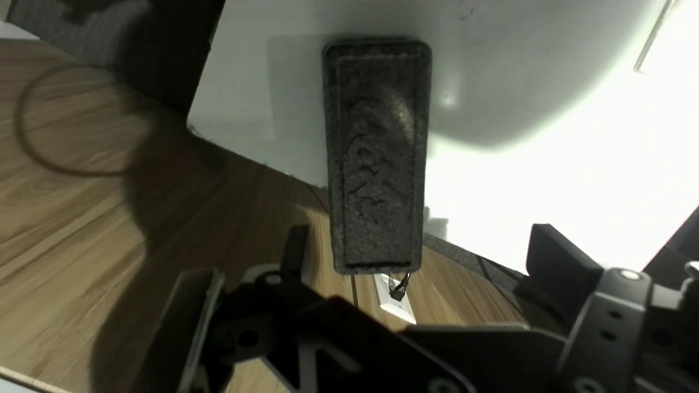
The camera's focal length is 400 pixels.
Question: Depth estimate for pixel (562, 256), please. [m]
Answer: 0.134 m

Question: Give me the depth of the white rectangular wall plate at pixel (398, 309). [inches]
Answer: 30.5 in

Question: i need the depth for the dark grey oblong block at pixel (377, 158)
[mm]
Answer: 199 mm

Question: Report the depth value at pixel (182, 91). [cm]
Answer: 110.8 cm

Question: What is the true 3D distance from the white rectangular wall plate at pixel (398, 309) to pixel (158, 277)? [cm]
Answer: 44.3 cm

